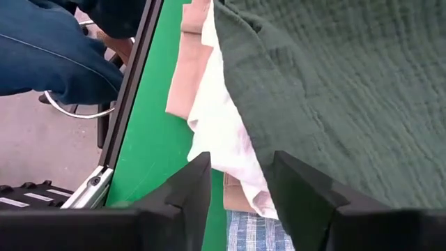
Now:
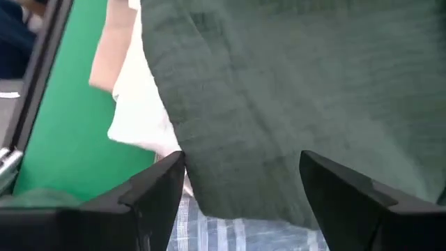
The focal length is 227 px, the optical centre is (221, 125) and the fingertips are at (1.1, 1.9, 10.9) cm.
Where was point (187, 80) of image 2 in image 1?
[268, 109]
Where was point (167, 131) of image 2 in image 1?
[241, 157]
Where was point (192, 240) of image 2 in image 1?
out of view
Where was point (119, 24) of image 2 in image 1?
[190, 57]
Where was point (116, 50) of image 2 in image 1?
[188, 81]
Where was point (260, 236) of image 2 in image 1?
out of view
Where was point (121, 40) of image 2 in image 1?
[192, 72]
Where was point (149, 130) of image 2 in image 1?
[224, 153]
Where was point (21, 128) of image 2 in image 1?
[112, 148]
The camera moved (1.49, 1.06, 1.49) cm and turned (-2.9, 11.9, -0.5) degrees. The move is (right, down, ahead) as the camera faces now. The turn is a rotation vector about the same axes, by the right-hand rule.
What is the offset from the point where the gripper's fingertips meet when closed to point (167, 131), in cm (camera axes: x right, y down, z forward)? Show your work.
In image 1: (241, 157)
Lens distortion: small
Corrected for the turn = (241, 157) rotated by (2.9, -11.9, 0.5) degrees = (193, 145)
Shift in x = 193 - 167 = 26 px
Pixels from centre = 193 - 221 = -28 px
Depth = (focal length × move right - pixels from centre × move ahead) / shift = (227 × 1.49 - (-28) × 1.49) / 26 = (338.23 - (-41.72)) / 26 = 379.95 / 26 = 14.6 cm
Right of the camera = (x - centre x) × depth / focal length = (167 - 221) × 14.6 / 227 = -3.5 cm
Down from the camera = (y - centre y) × depth / focal length = (131 - 125) × 14.6 / 227 = 0.4 cm
From the fingertips = (right, down, depth) - fingertips = (-3.5, 0.4, 14.6) - (1.1, 1.9, 10.9) = (-4.6, -1.5, 3.7) cm
Would closing now pinch that exact spot? no
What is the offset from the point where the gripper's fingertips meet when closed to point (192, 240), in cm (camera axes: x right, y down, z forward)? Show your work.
In image 1: out of view, so can't triangulate
Estimated depth ≈ 17.8 cm
Right of the camera = (x - centre x) × depth / focal length = (192 - 221) × 17.8 / 227 = -2.3 cm
Down from the camera = (y - centre y) × depth / focal length = (240 - 125) × 17.8 / 227 = 9.0 cm
From the fingertips = (right, down, depth) - fingertips = (-2.3, 9.0, 17.8) - (1.1, 1.9, 10.9) = (-3.4, 7.1, 6.9) cm
Would closing now pinch that exact spot? no
